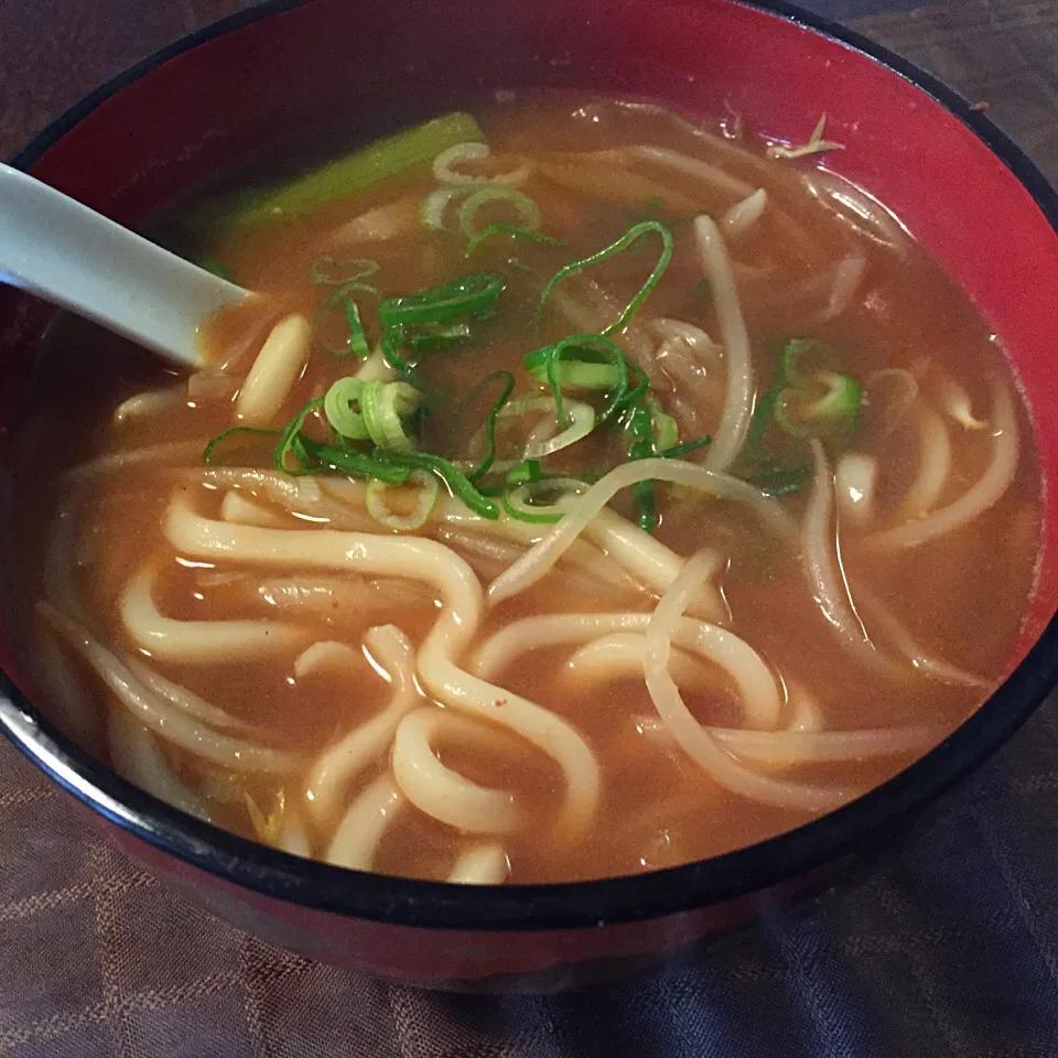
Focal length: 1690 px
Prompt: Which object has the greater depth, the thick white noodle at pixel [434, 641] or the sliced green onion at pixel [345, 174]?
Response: the sliced green onion

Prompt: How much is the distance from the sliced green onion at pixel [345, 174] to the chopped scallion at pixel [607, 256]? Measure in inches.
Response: approx. 2.0 inches

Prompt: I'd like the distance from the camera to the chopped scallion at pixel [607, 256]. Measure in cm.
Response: approx. 27.9 centimeters

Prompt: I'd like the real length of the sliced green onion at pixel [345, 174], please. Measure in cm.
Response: approx. 5.1 centimeters

